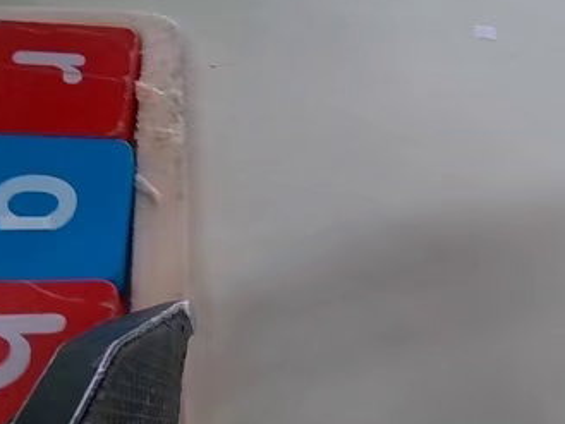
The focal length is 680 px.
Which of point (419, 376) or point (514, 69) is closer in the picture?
point (419, 376)

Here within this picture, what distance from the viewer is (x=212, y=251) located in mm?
125

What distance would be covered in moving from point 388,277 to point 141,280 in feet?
0.147

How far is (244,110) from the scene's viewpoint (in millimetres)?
147

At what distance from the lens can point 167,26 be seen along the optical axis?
0.520 ft

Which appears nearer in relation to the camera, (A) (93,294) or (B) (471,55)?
(A) (93,294)

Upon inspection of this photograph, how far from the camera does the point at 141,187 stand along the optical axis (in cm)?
13.0

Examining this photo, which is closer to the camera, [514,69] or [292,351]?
[292,351]

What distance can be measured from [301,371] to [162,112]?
0.062 m

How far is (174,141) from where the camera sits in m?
0.137

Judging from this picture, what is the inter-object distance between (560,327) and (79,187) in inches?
3.52

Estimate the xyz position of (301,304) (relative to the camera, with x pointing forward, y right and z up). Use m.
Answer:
(0.120, 0.003, -0.017)

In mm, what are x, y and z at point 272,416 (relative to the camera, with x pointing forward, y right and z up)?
(106, -2, -33)

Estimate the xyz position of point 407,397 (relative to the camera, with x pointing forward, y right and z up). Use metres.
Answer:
(0.110, 0.021, -0.031)

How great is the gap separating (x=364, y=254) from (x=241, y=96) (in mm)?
46

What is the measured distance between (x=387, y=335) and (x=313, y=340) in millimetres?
13

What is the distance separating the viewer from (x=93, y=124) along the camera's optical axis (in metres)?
0.131

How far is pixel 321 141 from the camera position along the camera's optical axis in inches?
5.68

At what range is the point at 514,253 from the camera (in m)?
0.130

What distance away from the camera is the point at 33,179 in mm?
122
